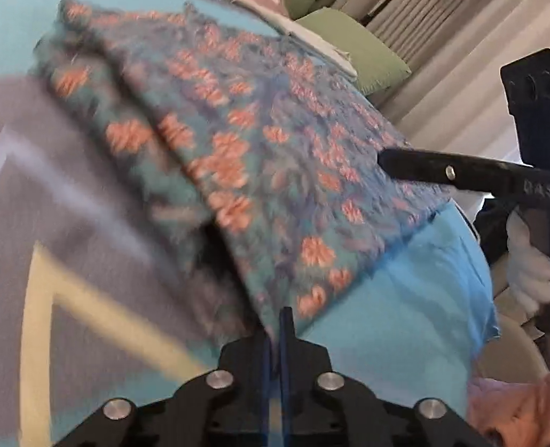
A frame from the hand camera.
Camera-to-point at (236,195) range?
Roughly 131 mm from the viewpoint.
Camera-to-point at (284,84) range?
Roughly 293 mm from the viewpoint.
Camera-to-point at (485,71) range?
Roughly 1135 mm from the viewpoint.
